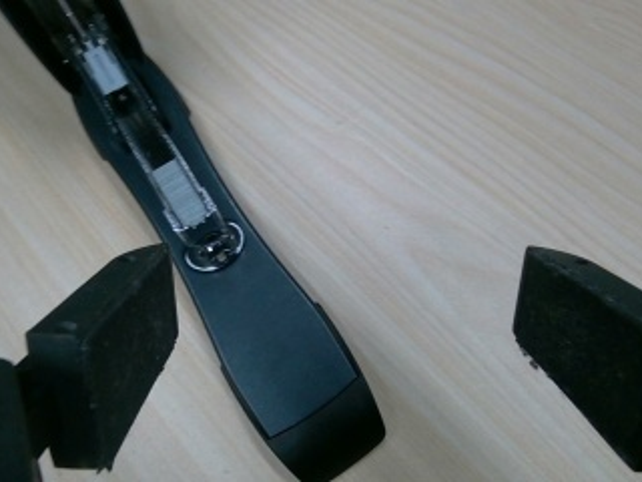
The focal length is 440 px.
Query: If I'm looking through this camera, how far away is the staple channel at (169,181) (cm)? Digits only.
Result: 18
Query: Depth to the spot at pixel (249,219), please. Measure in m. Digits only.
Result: 0.22
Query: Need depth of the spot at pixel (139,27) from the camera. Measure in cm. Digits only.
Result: 27
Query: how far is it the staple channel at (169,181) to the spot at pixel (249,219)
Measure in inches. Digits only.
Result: 2
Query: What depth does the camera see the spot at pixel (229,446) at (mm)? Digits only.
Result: 181
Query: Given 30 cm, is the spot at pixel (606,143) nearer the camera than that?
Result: Yep
